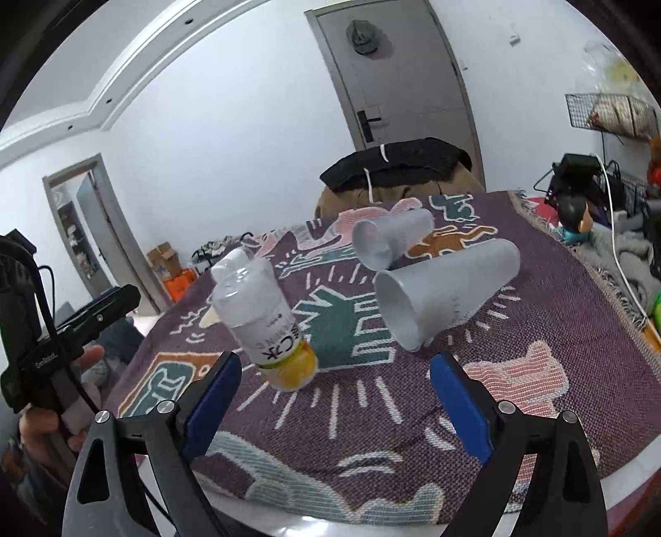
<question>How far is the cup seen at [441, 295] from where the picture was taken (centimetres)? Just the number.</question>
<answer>21.3</answer>
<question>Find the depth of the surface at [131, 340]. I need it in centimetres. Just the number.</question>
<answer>114.6</answer>
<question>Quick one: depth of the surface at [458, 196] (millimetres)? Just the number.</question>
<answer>507</answer>
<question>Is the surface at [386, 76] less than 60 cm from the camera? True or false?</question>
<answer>False</answer>
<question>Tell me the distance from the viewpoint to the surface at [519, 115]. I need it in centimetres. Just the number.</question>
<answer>73.4</answer>
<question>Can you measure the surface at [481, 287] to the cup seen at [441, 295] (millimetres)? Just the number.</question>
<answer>68</answer>
